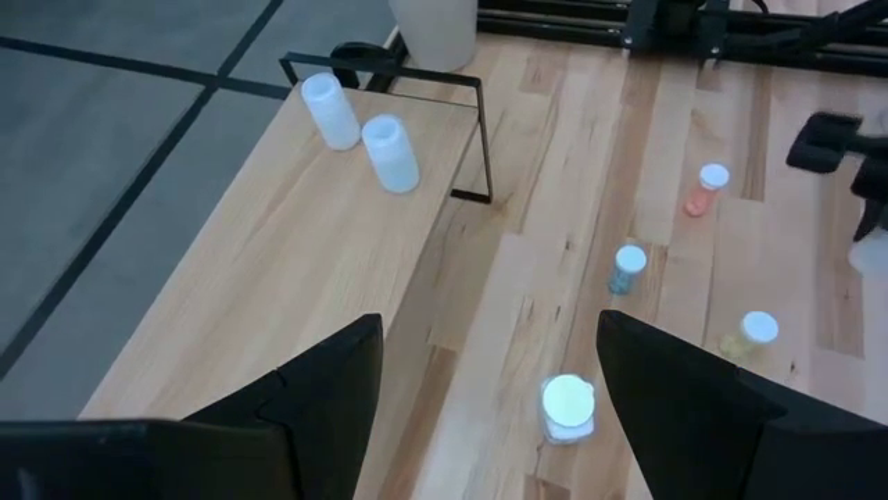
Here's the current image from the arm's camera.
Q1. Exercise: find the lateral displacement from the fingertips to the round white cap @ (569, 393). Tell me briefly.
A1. Something like 3.3 in to the right.

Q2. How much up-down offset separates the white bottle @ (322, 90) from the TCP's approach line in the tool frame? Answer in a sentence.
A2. The white bottle @ (322, 90) is 2.2 in up.

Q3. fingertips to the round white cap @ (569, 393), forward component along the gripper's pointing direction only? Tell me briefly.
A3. 7.6 in along the approach axis.

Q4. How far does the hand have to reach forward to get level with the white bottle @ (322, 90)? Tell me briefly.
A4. Close to 11.3 in.

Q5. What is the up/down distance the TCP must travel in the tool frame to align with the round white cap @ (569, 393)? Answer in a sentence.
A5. I'd say 6.5 in down.

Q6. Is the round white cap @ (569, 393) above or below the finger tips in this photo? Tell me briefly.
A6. The round white cap @ (569, 393) appears below the finger tips in the photo.

